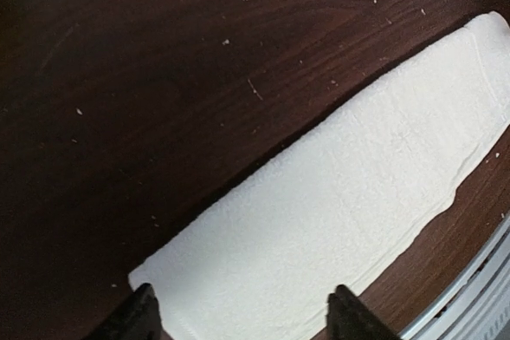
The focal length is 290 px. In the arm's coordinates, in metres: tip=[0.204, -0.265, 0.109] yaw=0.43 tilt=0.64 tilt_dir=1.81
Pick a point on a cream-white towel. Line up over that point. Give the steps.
Cream-white towel: at (328, 214)
Where the gripper would land: (223, 257)
Gap right in the image ≈ 0.076 m
Gap up in the image ≈ 0.028 m
Image right, in the arm's axes = (cos(yaw), sin(yaw)) = (cos(0.43), sin(0.43)) = (0.909, 0.417)
Image up, in the arm's axes = (-sin(yaw), cos(yaw)) = (-0.417, 0.909)
Move = gap right × image right + gap up × image up = 0.076 × (0.909, 0.417) + 0.028 × (-0.417, 0.909) = (0.057, 0.057) m
Target = tip + move = (0.204, -0.265) + (0.057, 0.057) = (0.261, -0.208) m
Length of the move = √(0.057² + 0.057²) = 0.081 m
Lined up before moving (within 0.02 m)? 0.081 ≥ 0.02, so no
